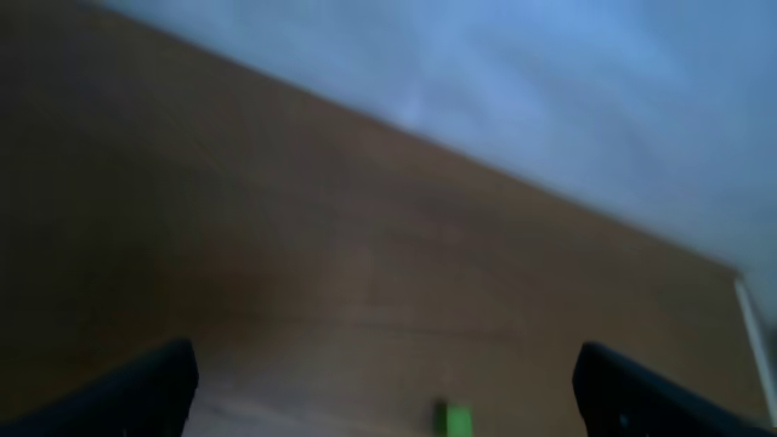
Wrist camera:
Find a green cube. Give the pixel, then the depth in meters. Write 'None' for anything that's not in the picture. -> (453, 418), 0.38 metres
